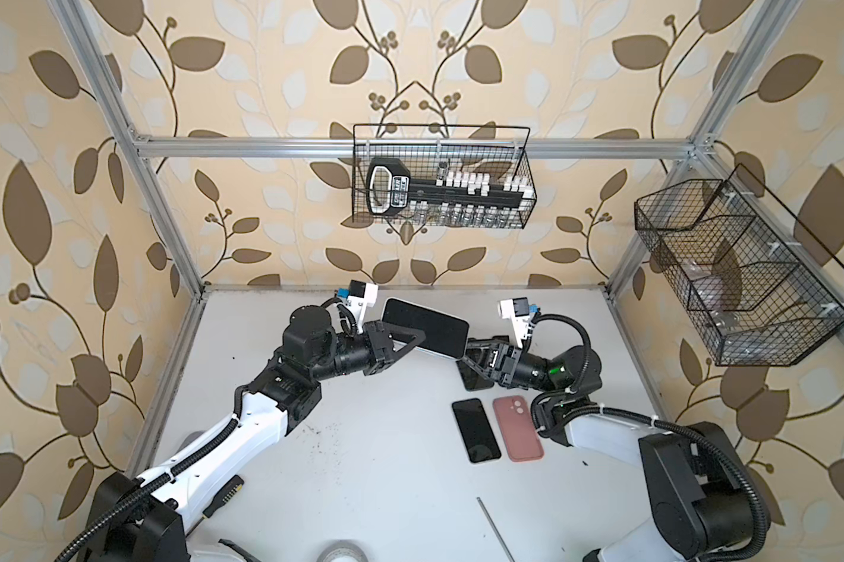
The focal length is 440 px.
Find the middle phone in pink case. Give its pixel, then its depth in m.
(479, 442), 0.933 m
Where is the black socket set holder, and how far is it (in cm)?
(390, 190), 85.1 cm
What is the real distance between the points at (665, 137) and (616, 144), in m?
0.106
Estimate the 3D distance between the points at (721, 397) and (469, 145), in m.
0.726
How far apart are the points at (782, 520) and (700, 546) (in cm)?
48.0
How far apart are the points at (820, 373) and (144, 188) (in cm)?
133.1
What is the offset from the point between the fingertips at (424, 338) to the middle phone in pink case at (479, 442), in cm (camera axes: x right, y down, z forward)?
14.3, 22.5, 22.6
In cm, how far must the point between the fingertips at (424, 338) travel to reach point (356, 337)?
11.4
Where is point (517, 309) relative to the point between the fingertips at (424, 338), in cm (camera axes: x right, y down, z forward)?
15.7, -4.8, 2.1
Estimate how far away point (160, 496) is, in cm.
43.3
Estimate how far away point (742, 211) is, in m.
0.782
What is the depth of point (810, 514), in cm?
70.4
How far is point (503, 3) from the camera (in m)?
0.752
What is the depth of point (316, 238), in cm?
113.3
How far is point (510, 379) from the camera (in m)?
0.693
